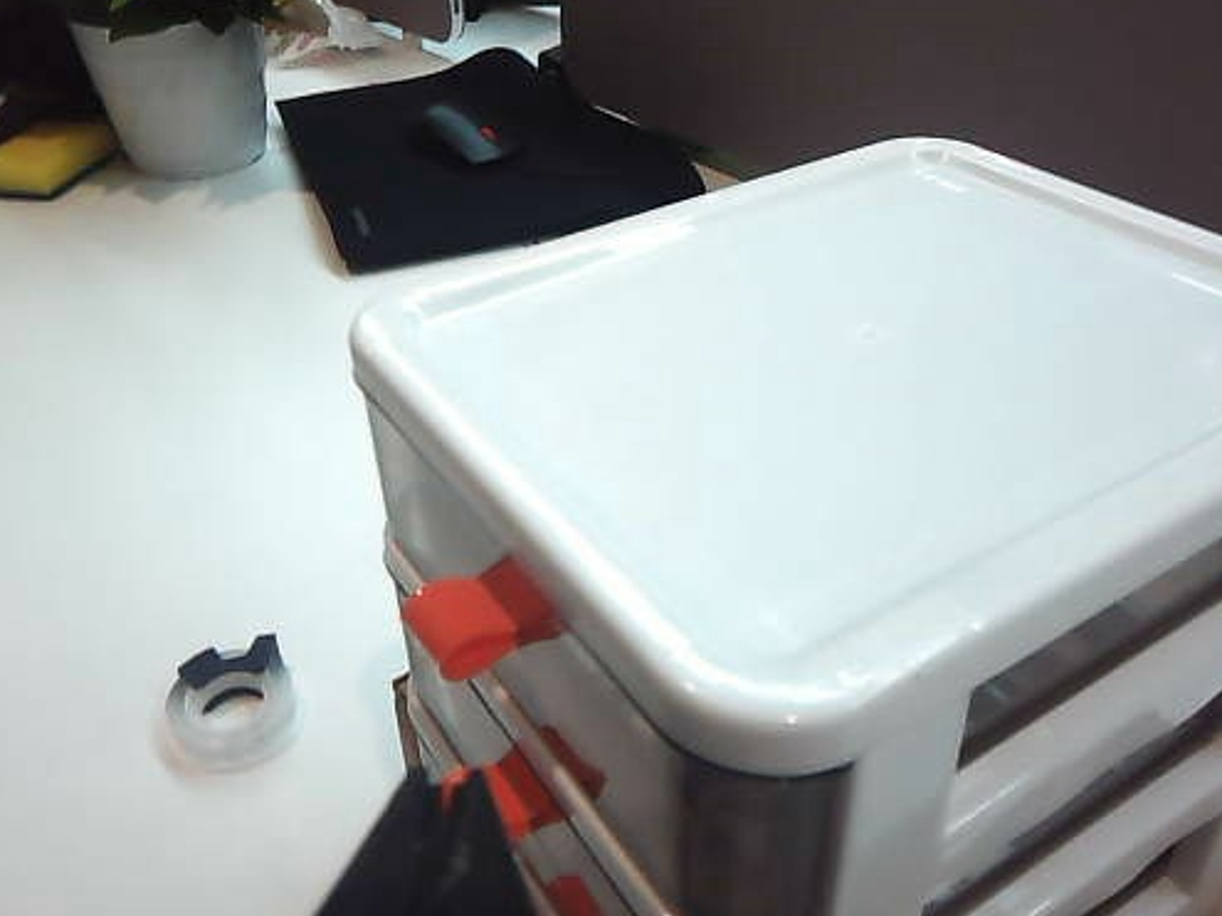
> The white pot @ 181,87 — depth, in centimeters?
Roughly 88.3 cm.
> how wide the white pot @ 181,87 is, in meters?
Roughly 0.123 m.
